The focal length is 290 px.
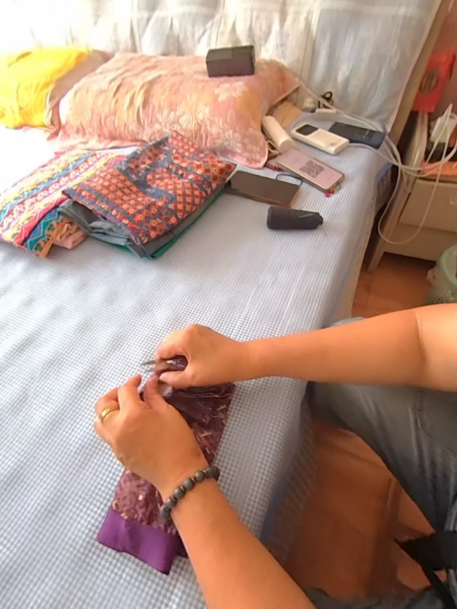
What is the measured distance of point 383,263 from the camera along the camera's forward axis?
108.0 cm

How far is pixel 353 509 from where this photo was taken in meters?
0.724

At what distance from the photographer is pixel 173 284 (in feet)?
1.743

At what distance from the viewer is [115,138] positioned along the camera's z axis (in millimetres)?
872

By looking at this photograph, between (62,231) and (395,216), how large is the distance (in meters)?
0.940

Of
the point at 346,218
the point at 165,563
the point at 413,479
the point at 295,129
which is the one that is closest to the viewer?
the point at 165,563

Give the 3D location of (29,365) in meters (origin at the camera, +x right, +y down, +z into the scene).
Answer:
(-0.308, 0.095, 0.449)

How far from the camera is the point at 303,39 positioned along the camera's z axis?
84.0cm

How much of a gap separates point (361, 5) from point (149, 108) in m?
0.632

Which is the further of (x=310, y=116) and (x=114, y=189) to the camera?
(x=310, y=116)

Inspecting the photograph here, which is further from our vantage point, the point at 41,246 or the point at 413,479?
the point at 41,246

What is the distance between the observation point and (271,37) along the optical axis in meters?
0.836

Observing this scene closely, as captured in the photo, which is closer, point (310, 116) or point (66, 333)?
point (66, 333)

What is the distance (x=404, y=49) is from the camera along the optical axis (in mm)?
805

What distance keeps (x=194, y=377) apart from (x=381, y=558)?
716mm

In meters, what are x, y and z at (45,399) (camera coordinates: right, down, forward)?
(-0.261, 0.136, 0.414)

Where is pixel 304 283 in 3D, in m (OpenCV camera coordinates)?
(0.137, -0.039, 0.524)

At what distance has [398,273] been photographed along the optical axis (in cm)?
109.5

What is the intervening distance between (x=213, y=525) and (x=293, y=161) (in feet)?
2.419

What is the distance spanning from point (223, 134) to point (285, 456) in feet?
2.405

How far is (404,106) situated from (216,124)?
0.641 meters

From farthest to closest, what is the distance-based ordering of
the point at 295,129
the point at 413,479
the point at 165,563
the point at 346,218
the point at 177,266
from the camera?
1. the point at 295,129
2. the point at 346,218
3. the point at 177,266
4. the point at 413,479
5. the point at 165,563

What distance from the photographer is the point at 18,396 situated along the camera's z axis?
1.373ft
